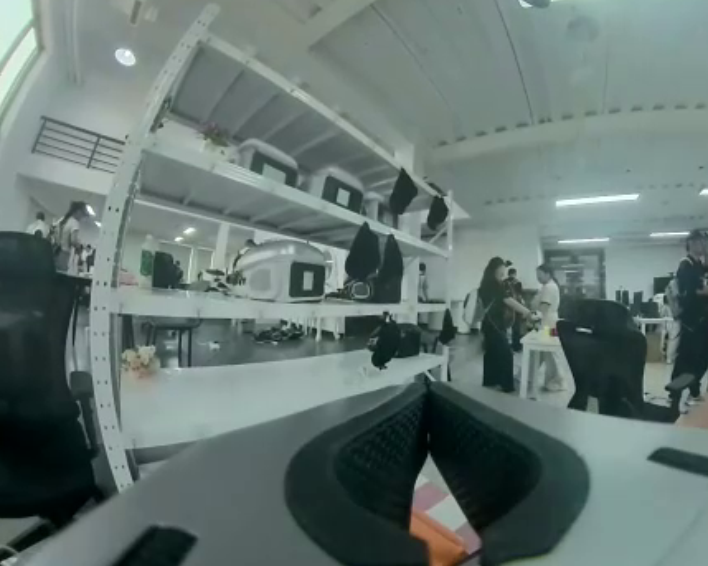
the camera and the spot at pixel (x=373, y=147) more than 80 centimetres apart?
Yep
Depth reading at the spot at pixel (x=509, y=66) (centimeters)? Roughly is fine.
128
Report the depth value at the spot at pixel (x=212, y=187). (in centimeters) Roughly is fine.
86
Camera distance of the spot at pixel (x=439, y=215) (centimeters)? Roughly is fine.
164
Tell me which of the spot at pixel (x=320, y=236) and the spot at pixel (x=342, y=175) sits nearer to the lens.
spot at pixel (x=342, y=175)
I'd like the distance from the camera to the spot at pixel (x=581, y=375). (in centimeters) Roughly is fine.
85
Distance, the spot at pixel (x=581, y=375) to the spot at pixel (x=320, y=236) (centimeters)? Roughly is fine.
167
